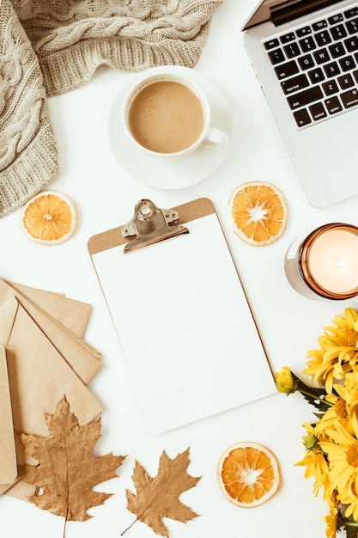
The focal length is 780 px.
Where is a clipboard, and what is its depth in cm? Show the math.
Location: (180, 314)
Endpoints: (142, 199), (215, 412)
Apparent size = sqrt((215 - 142)^2 + (412 - 199)^2) = 225 px
Physical size ≈ 25.7 cm
Distance from the camera = focal length * physical size / apparent size = 780 * 25.7 / 225 = 89.1 cm
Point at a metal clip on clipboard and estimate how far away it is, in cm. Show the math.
Location: (150, 225)
Endpoints: (122, 235), (178, 217)
Apparent size = sqrt((178 - 122)^2 + (235 - 217)^2) = 59 px
Physical size ≈ 6.7 cm
Distance from the camera = focal length * physical size / apparent size = 780 * 6.7 / 59 = 88.6 cm
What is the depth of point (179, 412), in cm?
88.5
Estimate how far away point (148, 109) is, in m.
0.859
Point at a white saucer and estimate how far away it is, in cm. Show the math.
Location: (174, 165)
Endpoints: (124, 168), (228, 108)
Apparent size = sqrt((228 - 124)^2 + (168 - 108)^2) = 120 px
Physical size ≈ 13.6 cm
Distance from the camera = focal length * physical size / apparent size = 780 * 13.6 / 120 = 88.4 cm
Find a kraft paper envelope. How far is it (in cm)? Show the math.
Location: (58, 307)
Endpoints: (7, 280), (87, 321)
Apparent size = sqrt((87 - 7)^2 + (321 - 280)^2) = 90 px
Physical size ≈ 10.4 cm
Distance from the camera = focal length * physical size / apparent size = 780 * 10.4 / 90 = 90.1 cm
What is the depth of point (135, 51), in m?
0.900
